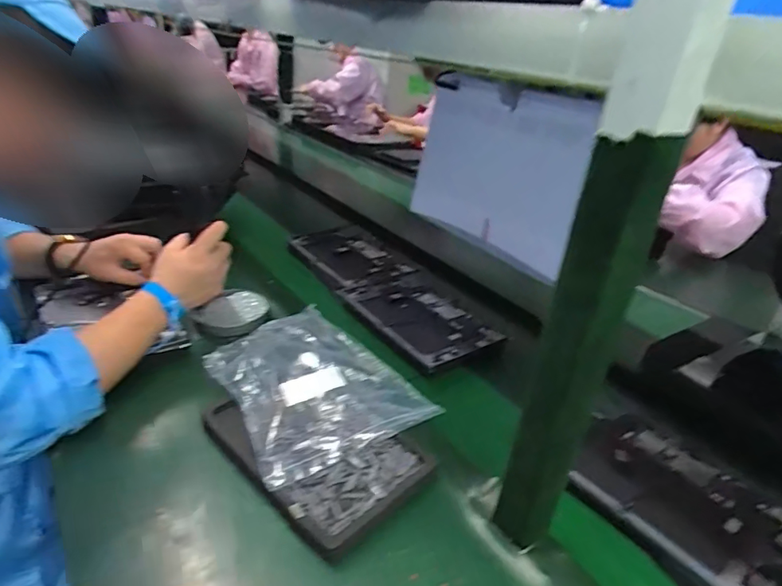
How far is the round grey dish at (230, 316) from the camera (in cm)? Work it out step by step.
Endpoints: (202, 331), (262, 295)
Real size ≈ 10.8 cm
Size in pixels = √((262 − 202)² + (331 − 295)²) = 70 px
Focal length ≈ 510 px
Depth = focal length × real size ÷ size in pixels = 510 × 10.8 ÷ 70 = 78.7 cm
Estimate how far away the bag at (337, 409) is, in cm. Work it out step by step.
Endpoints: (270, 490), (439, 406)
Real size ≈ 24.2 cm
Size in pixels = √((439 − 270)² + (490 − 406)²) = 189 px
Depth = focal length × real size ÷ size in pixels = 510 × 24.2 ÷ 189 = 65.3 cm
